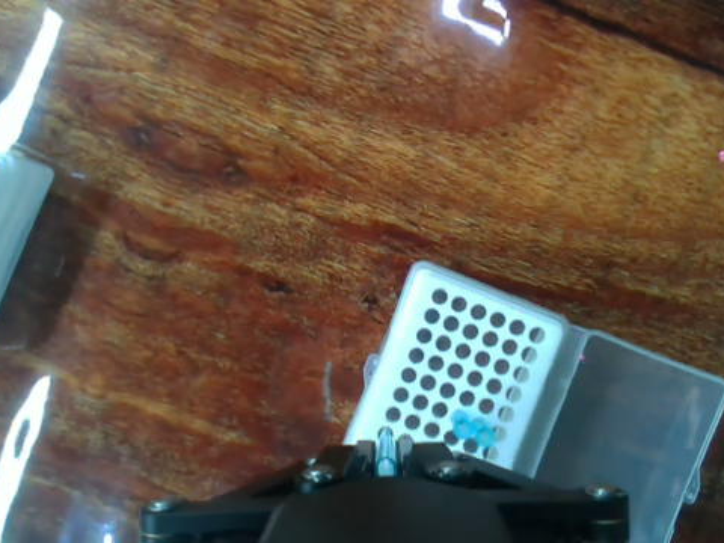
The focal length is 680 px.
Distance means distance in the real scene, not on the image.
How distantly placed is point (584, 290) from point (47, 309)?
312 mm

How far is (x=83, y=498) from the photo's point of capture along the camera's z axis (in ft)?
1.338

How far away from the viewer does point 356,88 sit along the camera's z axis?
1.299ft

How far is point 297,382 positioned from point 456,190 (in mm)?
145

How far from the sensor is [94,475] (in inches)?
16.03

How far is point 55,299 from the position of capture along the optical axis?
40.6 cm

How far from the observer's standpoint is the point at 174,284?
1.322 feet

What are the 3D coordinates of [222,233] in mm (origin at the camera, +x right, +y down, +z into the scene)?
(-81, -22, 401)

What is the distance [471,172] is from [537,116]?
0.050 metres

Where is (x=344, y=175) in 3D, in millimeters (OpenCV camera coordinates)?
(-10, -56, 397)

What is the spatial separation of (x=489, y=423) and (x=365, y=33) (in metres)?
0.229

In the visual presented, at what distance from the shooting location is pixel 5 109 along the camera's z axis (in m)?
0.405

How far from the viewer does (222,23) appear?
39.8cm

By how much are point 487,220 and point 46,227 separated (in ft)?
0.840

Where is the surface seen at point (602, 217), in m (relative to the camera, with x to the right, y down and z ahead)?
(0.140, -0.031, 0.391)

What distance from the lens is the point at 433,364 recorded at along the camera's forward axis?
0.342 meters

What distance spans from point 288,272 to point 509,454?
0.160 m

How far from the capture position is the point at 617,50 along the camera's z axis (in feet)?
1.273
